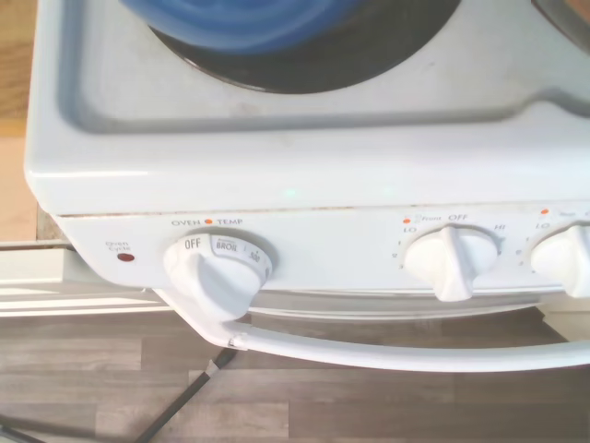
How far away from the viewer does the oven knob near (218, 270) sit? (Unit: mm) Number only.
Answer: 293
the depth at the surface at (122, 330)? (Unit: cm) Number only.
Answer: 120.6
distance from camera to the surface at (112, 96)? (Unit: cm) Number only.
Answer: 28.1
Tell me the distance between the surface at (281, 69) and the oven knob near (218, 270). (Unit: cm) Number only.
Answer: 10.9
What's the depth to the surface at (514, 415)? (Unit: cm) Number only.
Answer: 114.3
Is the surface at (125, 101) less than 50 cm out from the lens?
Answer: Yes.
